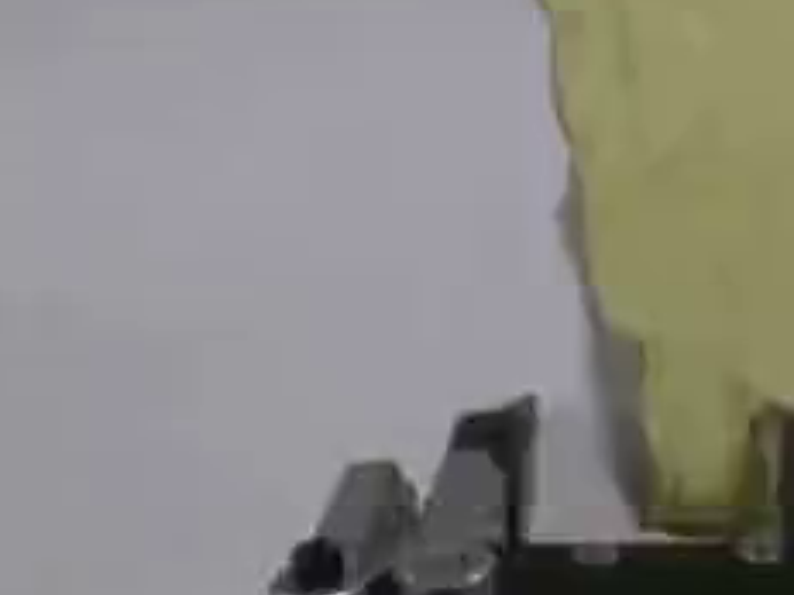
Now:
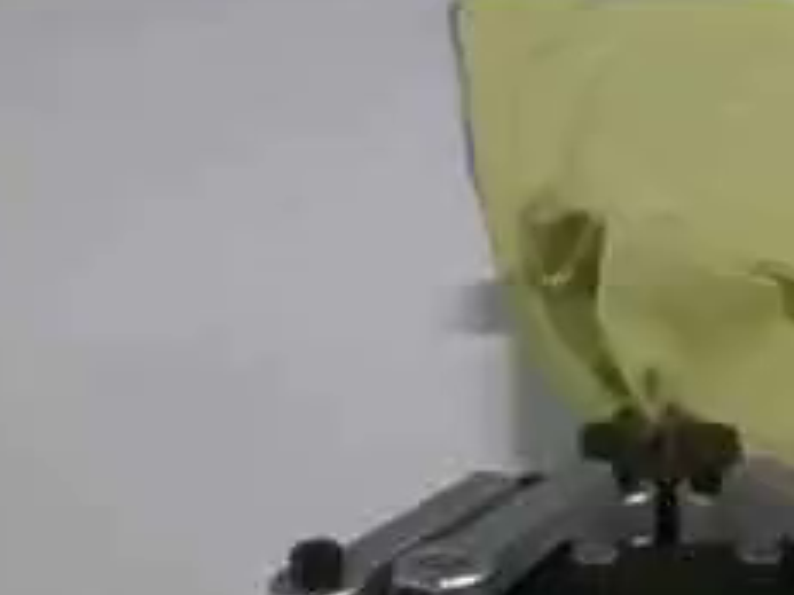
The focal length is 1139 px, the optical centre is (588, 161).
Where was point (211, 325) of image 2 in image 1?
[343, 120]
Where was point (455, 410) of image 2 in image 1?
[534, 173]
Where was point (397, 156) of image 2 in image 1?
[472, 11]
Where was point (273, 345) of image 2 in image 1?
[392, 132]
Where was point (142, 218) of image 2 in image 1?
[276, 52]
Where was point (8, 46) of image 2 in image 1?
out of view
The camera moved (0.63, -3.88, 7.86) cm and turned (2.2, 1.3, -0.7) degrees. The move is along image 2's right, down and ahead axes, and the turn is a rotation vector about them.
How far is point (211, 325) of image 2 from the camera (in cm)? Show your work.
In image 1: (343, 120)
Lens distortion: small
With the camera's turn undone = (343, 120) rotated by (-2.2, -1.3, 0.7) degrees = (316, 160)
Shift in y = 160 - 325 = -165 px
Pixels from centre = 160 - 161 = -1 px
Depth = (focal length * move down - pixels from centre * move ahead) / shift = (1139 * (-3.88) - (-1) * 7.86) / (-165) = (-4419.32 - (-7.86)) / (-165) = -4411.46 / (-165) = 26.7 cm
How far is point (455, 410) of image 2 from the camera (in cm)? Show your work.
In image 1: (534, 173)
Lens distortion: small
With the camera's turn undone = (534, 173) rotated by (-2.2, -1.3, 0.7) degrees = (508, 216)
Shift in y = 216 - 410 = -194 px
Pixels from centre = 216 - 161 = 55 px
Depth = (focal length * move down - pixels from centre * move ahead) / shift = (1139 * (-3.88) - 55 * 7.86) / (-194) = (-4419.32 - 432.3) / (-194) = -4851.62 / (-194) = 25.0 cm
